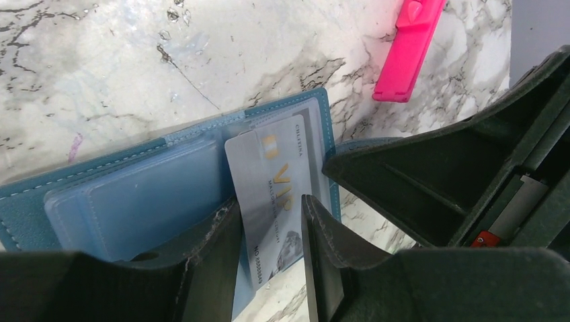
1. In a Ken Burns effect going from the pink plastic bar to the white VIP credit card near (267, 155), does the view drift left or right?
Left
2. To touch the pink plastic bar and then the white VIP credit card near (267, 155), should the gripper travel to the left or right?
Left
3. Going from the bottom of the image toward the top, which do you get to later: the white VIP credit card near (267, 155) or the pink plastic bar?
The pink plastic bar
